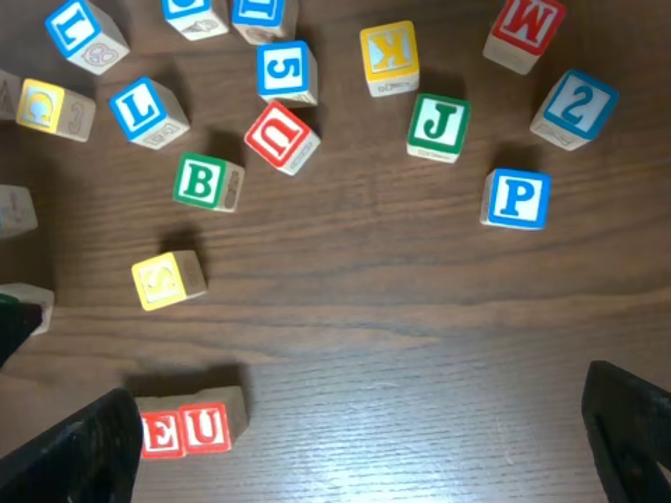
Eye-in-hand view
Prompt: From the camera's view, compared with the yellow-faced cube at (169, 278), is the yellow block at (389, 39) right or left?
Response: Right

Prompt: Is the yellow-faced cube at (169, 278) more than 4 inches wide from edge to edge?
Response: No

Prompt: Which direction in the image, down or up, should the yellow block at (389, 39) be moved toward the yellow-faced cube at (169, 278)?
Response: Down

